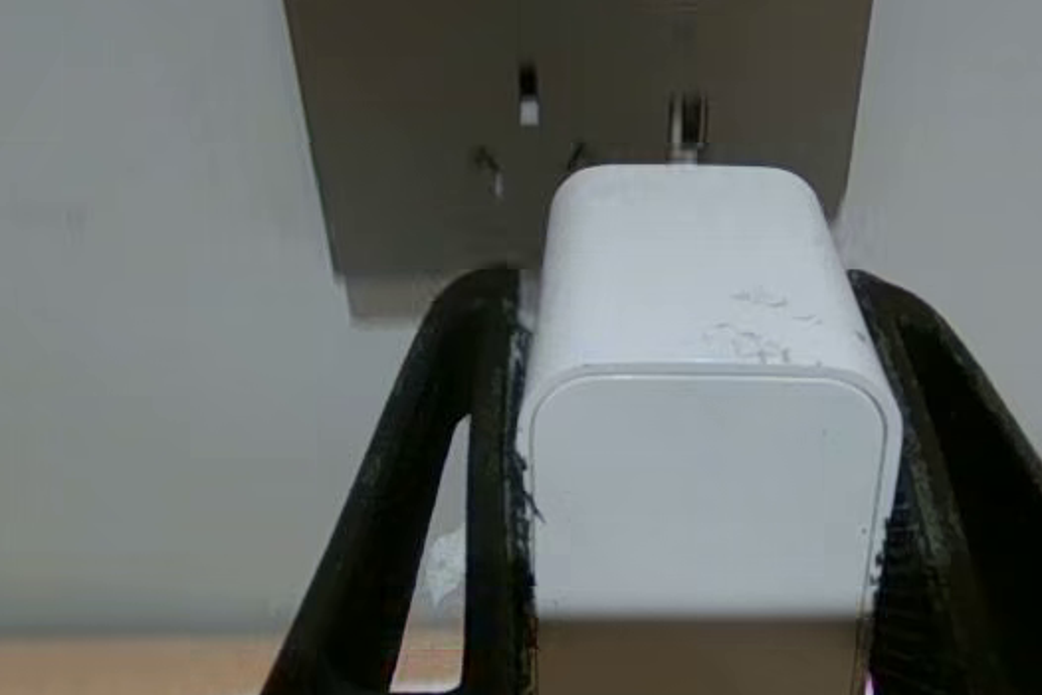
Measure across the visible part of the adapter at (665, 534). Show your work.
Actual span: about 2.4 cm
Endpoints: (531, 534), (884, 534)
Span in the image = 884 - 531 = 353 px
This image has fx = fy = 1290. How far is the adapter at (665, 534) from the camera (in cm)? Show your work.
Depth = focal length * actual span / span in the image = 1290 * 2.4 / 353 = 8.8 cm
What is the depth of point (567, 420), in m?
0.083
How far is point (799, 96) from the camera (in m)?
0.186
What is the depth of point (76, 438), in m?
0.226
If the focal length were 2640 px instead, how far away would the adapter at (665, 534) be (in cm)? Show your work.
Depth = focal length * actual span / span in the image = 2640 * 2.4 / 353 = 17.9 cm
